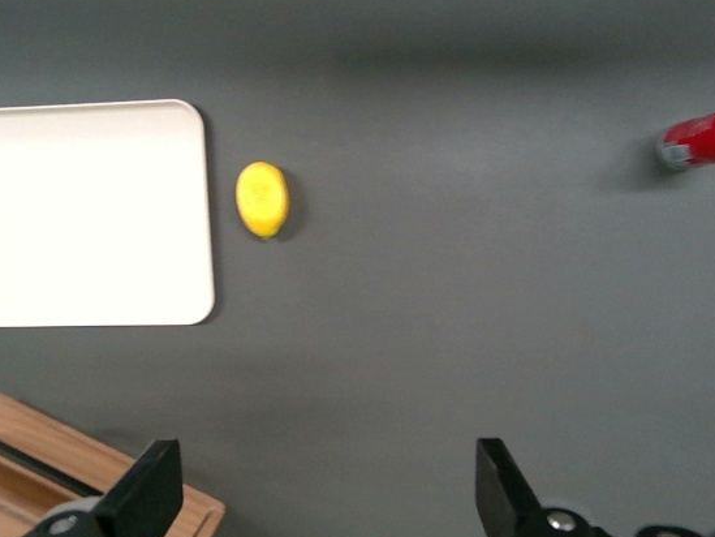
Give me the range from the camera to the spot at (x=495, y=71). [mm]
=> 572 millimetres.
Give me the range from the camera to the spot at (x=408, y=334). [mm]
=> 610 millimetres.
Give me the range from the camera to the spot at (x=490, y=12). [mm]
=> 565 millimetres.
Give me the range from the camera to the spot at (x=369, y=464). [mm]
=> 631 millimetres.
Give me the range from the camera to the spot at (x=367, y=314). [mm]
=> 610 millimetres.
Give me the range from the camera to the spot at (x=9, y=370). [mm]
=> 644 millimetres.
